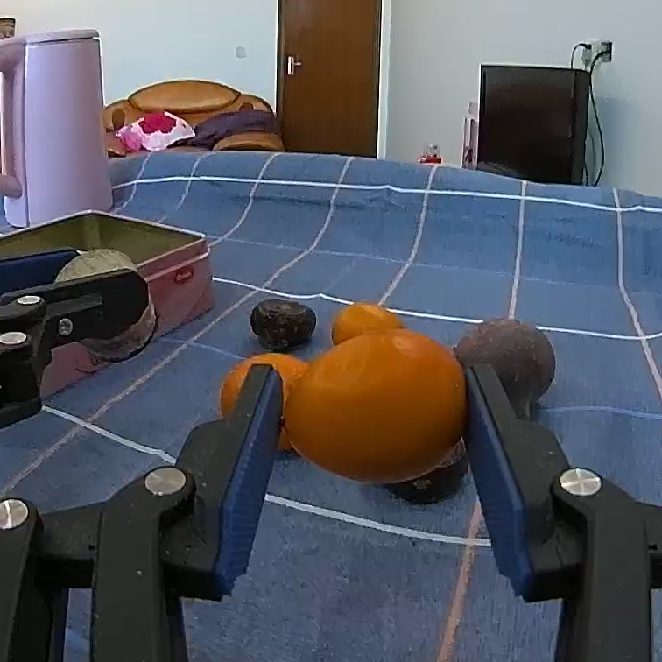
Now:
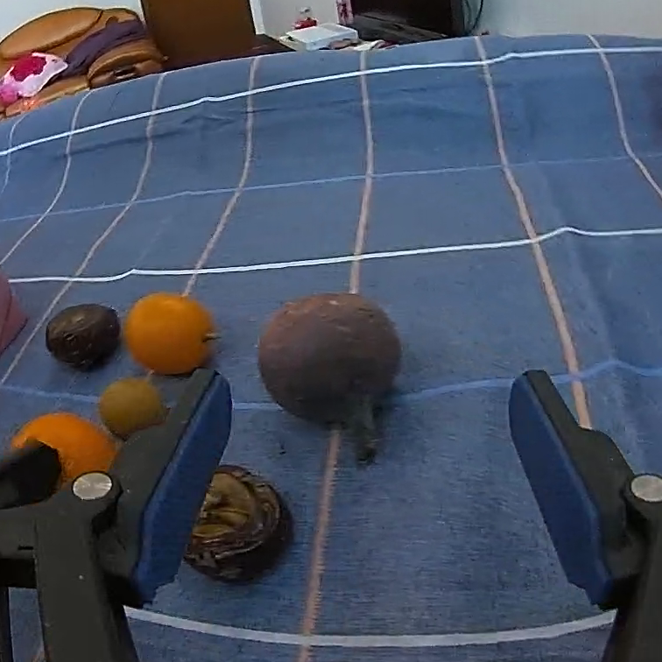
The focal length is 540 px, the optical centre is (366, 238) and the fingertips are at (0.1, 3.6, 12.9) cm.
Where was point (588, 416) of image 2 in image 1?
out of view
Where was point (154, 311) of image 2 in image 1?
[362, 313]
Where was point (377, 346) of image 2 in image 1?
[546, 359]
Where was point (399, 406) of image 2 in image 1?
[544, 412]
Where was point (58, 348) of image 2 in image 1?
[262, 325]
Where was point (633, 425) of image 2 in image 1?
out of view
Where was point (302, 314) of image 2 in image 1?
[500, 325]
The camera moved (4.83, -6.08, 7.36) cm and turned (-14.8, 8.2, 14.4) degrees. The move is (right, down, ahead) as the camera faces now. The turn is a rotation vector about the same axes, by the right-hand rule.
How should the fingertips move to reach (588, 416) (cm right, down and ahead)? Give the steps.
Same point in image 1: out of view, so can't triangulate
Depth ≈ 16.9 cm
Right of the camera ≈ 7.7 cm
Down from the camera ≈ 6.2 cm
Offset = (right, down, depth) - fingertips = (7.7, 6.2, 16.9) - (0.1, 3.6, 12.9) = (7.6, 2.6, 4.0) cm
Between the fingers? no
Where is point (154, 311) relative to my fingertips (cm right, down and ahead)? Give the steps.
Same point in image 1: (362, 313)
Lens distortion: too large to triangulate
Depth ≈ 21.3 cm
Right of the camera ≈ -8.9 cm
Down from the camera ≈ 3.0 cm
Offset = (right, down, depth) - fingertips = (-8.9, 3.0, 21.3) - (0.1, 3.6, 12.9) = (-9.0, -0.6, 8.4) cm
Between the fingers? no
